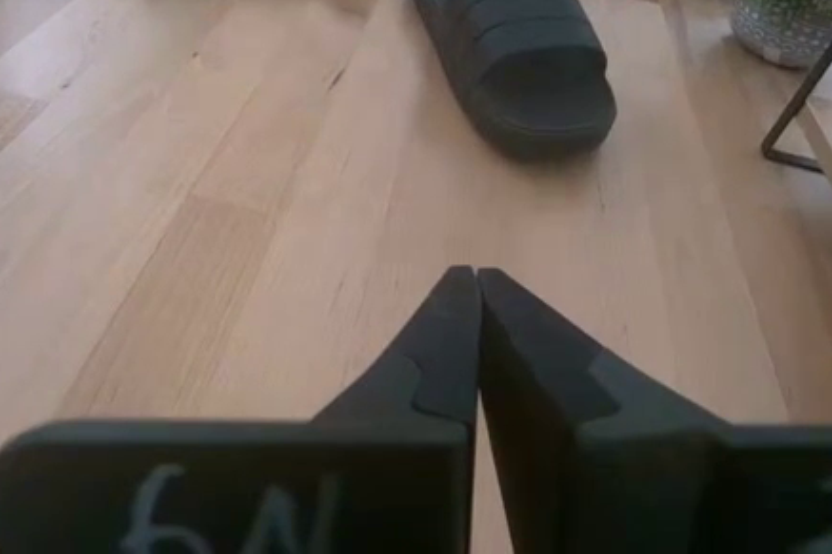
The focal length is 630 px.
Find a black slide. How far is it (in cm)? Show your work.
Pixel: (503, 18)
Opposite edges: (445, 73), (583, 13)
Size in pixels = √((583 − 445)² + (73 − 13)²) = 150 px
True size ≈ 8.9 cm
Distance from the camera = focal length × true size ÷ size in pixels = 630 × 8.9 ÷ 150 = 37.4 cm
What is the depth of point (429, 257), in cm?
29.4
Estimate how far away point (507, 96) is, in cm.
35.4
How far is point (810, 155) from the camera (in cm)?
39.6
